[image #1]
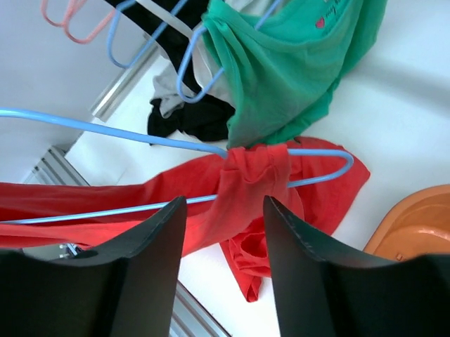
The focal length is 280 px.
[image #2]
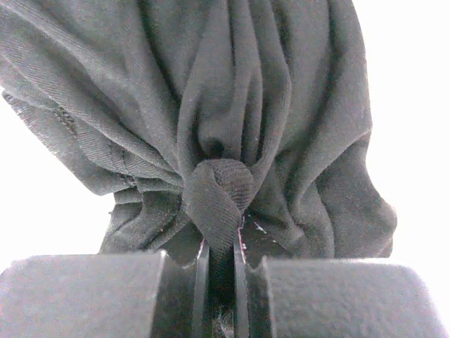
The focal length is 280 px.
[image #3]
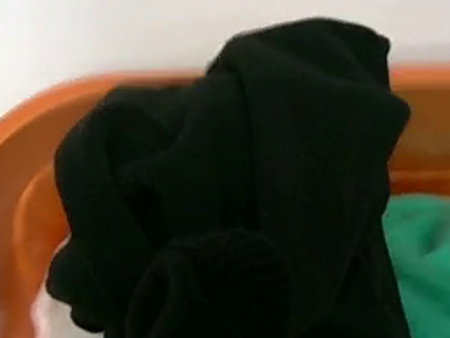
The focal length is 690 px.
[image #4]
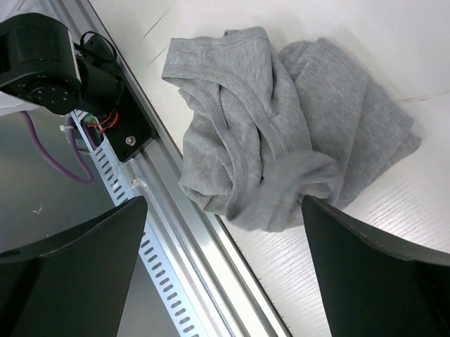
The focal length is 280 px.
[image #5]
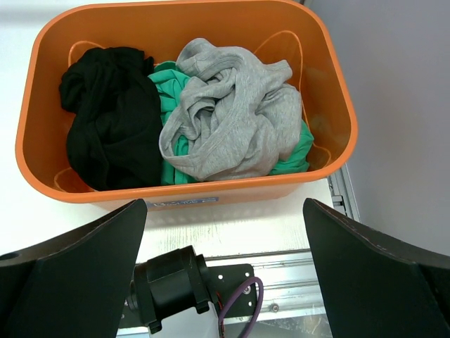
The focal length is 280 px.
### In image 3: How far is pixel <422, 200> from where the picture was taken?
~336 millimeters

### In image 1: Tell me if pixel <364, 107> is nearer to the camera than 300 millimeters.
no

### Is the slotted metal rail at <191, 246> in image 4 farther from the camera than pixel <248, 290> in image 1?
no

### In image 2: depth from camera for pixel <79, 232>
~162 millimeters

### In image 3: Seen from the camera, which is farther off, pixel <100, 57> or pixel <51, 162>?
pixel <100, 57>

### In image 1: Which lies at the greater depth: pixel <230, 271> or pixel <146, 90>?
pixel <146, 90>

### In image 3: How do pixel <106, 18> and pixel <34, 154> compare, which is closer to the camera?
pixel <34, 154>

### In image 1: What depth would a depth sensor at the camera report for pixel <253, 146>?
~470 millimeters

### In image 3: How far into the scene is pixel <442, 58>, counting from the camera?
~457 millimeters

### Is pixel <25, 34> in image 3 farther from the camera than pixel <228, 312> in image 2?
yes

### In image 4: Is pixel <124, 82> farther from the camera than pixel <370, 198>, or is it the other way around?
pixel <124, 82>

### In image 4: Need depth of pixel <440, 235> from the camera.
~240 millimeters

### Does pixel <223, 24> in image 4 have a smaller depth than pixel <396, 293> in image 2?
no

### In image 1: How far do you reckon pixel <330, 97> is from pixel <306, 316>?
~491 millimeters

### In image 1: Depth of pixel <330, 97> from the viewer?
~499 millimeters

